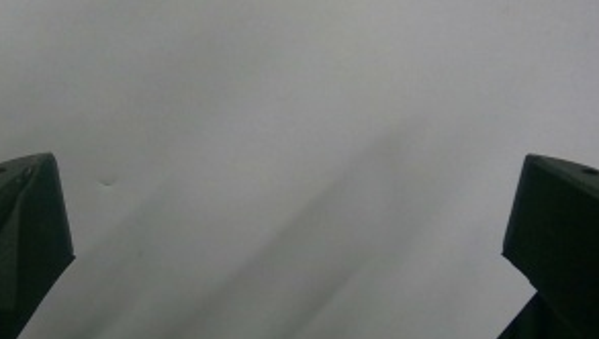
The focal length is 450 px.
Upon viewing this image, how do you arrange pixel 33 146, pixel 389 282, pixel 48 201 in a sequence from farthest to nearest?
pixel 389 282 > pixel 33 146 > pixel 48 201

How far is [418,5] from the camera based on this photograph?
14.2 centimetres

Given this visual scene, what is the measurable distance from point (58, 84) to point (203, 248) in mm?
58

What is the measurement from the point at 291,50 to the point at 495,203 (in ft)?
0.260

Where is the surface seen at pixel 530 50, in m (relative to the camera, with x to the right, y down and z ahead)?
(0.074, -0.038, 0.151)

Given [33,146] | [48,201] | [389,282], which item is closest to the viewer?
[48,201]

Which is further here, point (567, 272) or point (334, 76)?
point (334, 76)

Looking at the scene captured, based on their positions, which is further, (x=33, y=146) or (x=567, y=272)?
(x=33, y=146)

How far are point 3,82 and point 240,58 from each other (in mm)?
62

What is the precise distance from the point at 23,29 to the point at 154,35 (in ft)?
0.109

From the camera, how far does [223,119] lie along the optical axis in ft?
0.407

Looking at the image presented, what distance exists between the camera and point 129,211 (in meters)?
0.116

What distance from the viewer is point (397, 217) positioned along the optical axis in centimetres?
13.5

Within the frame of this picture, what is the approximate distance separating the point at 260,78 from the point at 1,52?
0.068 m

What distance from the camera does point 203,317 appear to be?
118mm

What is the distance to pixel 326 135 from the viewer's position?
0.430 ft

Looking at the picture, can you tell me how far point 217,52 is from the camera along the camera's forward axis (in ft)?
0.410

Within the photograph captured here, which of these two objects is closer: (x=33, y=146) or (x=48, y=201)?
(x=48, y=201)

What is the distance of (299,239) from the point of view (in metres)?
0.127

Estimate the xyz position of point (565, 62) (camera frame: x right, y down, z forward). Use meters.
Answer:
(0.087, -0.035, 0.154)

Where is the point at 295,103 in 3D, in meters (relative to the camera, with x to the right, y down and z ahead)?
(-0.001, -0.019, 0.130)

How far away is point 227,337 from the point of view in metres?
0.119

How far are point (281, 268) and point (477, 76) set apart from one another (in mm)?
86
